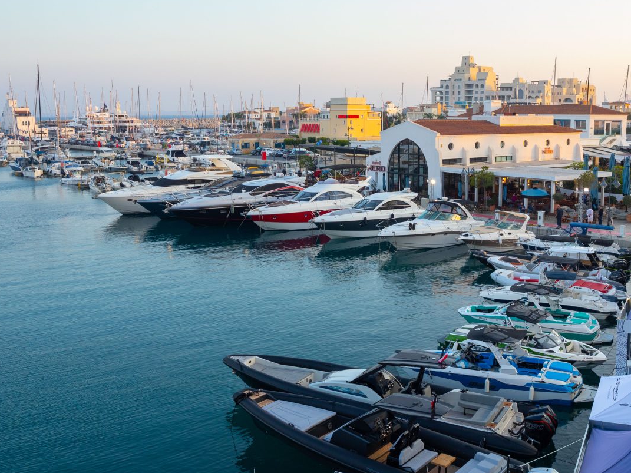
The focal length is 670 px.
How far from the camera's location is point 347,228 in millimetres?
39469

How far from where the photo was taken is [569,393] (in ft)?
52.8

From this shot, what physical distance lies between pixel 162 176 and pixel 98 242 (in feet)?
66.5

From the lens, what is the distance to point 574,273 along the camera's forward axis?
26.3m

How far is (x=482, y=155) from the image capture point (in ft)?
154

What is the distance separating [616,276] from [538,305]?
6.18m

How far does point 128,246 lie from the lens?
41467 millimetres

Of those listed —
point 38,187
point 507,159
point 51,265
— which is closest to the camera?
point 51,265

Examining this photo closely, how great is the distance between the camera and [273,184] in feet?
162

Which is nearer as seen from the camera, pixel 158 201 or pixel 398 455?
pixel 398 455

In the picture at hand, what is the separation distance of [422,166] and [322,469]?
3531 centimetres

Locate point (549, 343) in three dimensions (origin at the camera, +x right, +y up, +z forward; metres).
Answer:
(6.64, -3.04, 18.36)

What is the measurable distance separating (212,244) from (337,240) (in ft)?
25.0

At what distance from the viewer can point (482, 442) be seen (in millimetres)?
13249

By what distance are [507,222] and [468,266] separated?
4.34 metres

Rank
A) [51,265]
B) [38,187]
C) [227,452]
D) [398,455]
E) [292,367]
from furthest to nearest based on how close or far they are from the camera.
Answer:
1. [38,187]
2. [51,265]
3. [292,367]
4. [227,452]
5. [398,455]

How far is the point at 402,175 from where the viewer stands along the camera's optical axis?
4902cm

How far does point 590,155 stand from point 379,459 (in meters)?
46.0

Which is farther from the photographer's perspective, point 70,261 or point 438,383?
point 70,261

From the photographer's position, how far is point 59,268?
35737 millimetres

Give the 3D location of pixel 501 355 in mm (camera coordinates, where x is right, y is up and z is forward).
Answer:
(4867, -3120, 17073)

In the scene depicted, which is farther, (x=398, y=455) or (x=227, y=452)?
(x=227, y=452)

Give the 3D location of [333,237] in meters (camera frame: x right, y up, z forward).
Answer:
(1.15, -0.08, 40.29)
